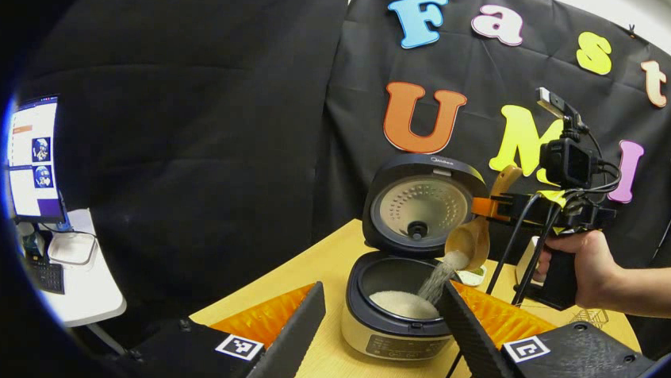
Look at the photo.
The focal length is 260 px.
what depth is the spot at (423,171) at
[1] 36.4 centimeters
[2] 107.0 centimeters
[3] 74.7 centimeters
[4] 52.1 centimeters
[1]
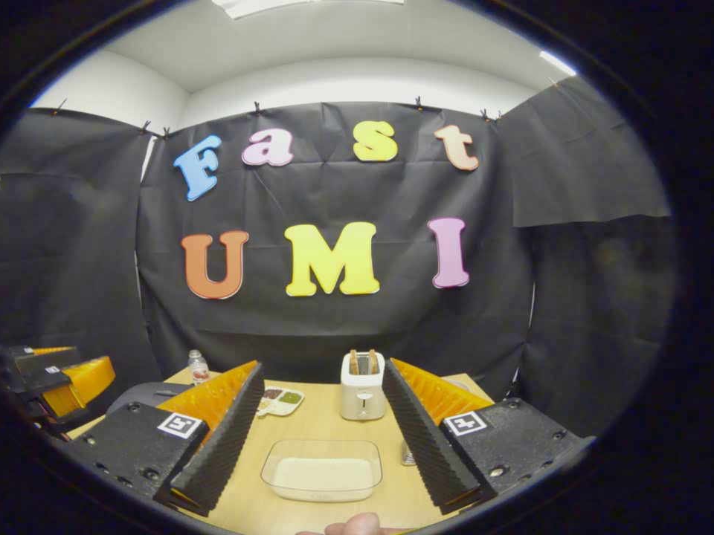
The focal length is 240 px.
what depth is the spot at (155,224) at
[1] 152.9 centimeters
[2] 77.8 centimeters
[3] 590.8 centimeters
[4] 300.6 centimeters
[2]
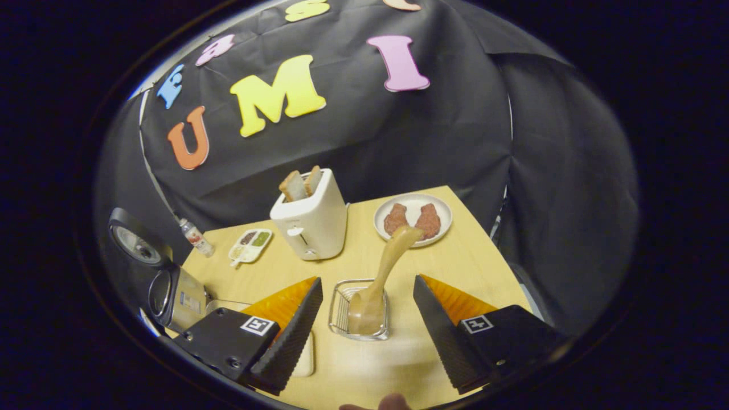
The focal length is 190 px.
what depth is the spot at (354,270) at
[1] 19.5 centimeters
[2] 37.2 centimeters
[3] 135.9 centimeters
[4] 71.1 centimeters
[2]
